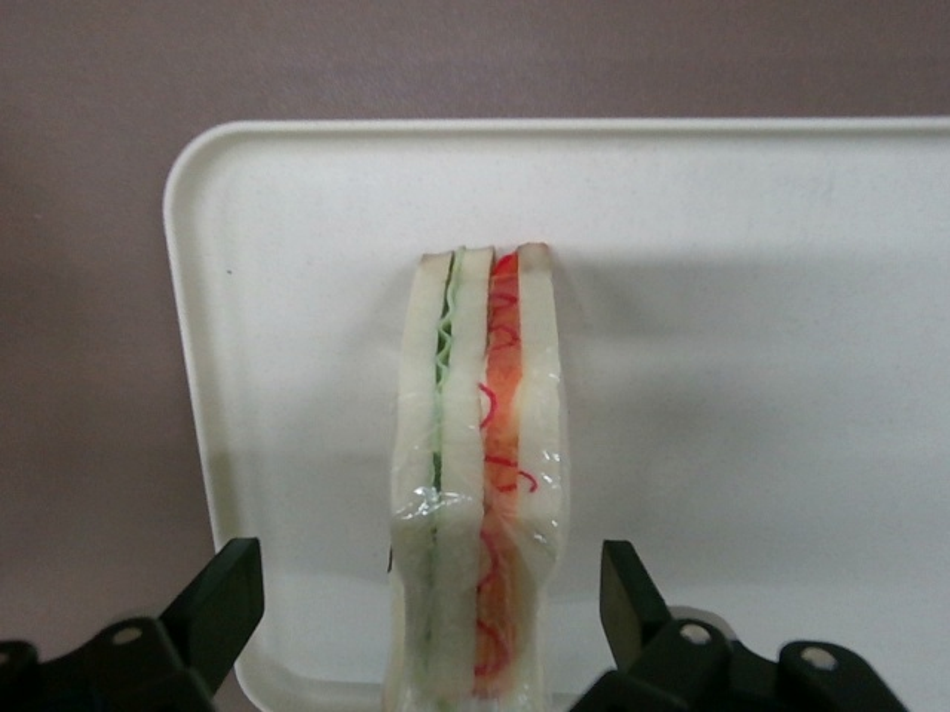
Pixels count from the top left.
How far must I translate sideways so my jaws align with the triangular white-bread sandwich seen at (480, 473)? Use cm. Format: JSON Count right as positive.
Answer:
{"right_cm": 1.2}
